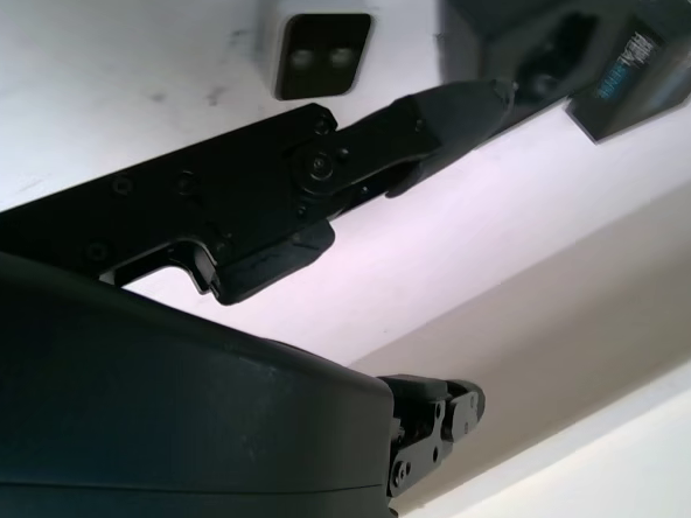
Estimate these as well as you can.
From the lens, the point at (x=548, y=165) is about 17.6 inches away.
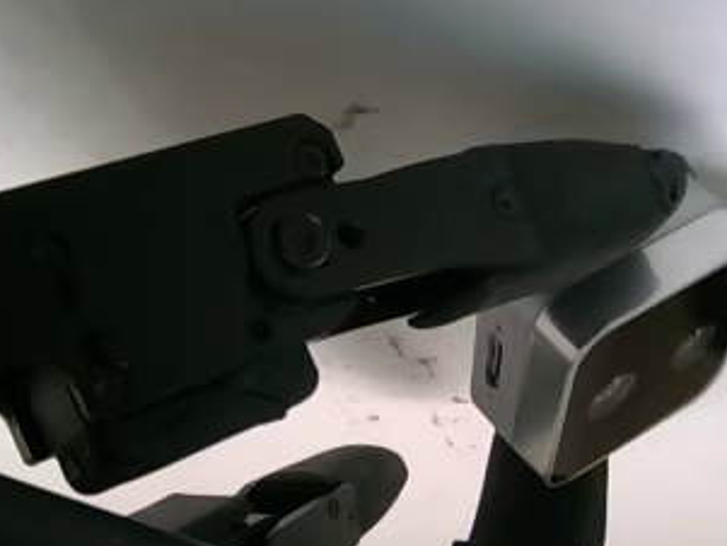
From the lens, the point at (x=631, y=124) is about 5.8 inches away.
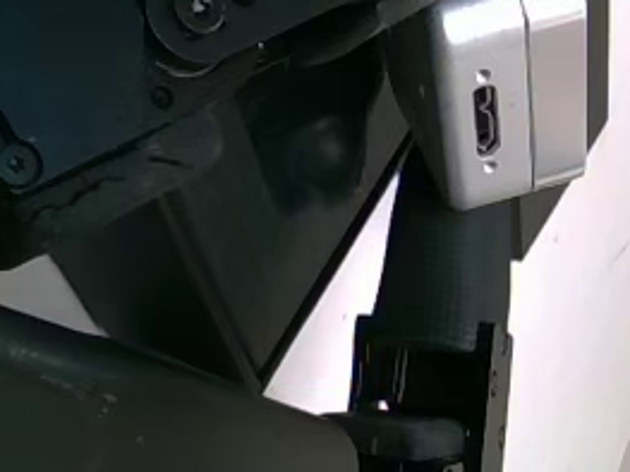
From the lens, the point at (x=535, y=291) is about 18.3 inches away.
